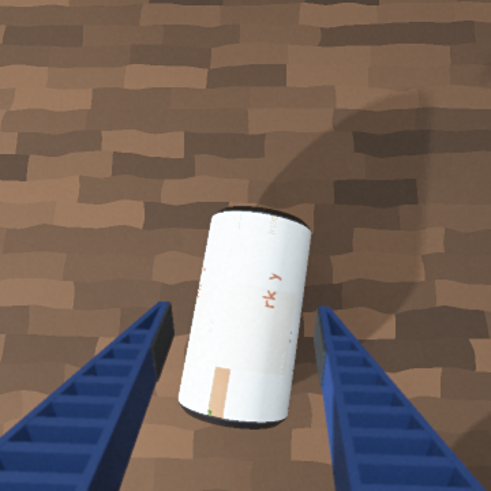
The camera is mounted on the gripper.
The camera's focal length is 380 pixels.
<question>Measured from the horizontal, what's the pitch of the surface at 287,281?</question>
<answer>around 41 deg</answer>
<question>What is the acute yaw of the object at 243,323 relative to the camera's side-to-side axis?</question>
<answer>around 81 deg</answer>
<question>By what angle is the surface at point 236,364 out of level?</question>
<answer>around 1 deg</answer>
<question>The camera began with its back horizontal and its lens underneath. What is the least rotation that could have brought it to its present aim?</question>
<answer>around 12 deg</answer>
